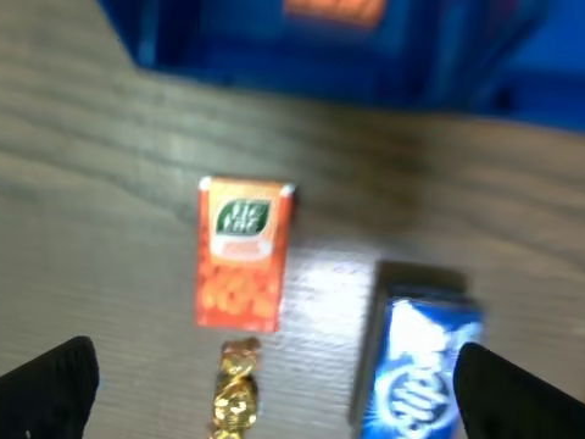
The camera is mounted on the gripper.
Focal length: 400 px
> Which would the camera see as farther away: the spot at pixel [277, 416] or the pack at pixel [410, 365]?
The spot at pixel [277, 416], it's more distant.
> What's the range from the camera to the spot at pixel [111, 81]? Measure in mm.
Its depth is about 165 millimeters.
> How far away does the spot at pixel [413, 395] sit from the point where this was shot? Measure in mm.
Around 162 millimeters.
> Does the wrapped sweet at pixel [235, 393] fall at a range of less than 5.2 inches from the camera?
no
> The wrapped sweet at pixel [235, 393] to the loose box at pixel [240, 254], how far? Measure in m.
Just about 0.070 meters.
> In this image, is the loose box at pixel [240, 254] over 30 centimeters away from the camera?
no
